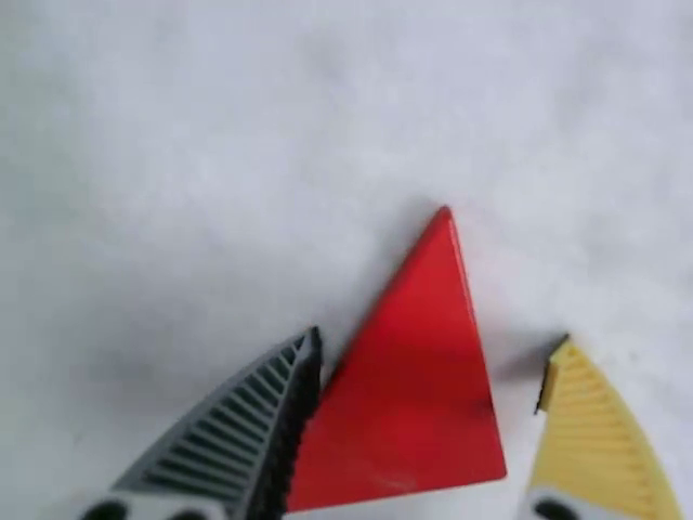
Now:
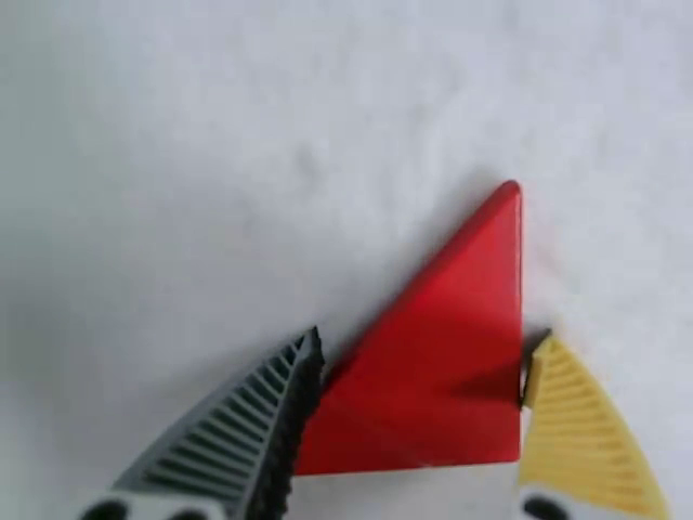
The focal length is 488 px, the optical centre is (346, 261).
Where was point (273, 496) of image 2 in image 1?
on the gripper
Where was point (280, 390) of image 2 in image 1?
on the gripper
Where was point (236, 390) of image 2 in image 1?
on the gripper
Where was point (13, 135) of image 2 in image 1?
out of view
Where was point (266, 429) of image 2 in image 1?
on the gripper
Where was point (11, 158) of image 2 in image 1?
out of view
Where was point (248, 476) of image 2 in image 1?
on the gripper
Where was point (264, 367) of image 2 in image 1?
on the gripper
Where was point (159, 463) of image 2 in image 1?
on the gripper
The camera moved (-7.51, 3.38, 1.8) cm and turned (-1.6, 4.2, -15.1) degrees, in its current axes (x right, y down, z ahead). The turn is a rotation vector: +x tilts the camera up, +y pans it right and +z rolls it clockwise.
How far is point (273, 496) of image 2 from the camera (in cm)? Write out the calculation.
Same point in image 1: it moves with the camera, so can't triangulate
Depth ≈ 8.6 cm
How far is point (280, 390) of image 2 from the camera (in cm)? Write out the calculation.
Same point in image 1: it moves with the camera, so can't triangulate
Depth ≈ 10.5 cm
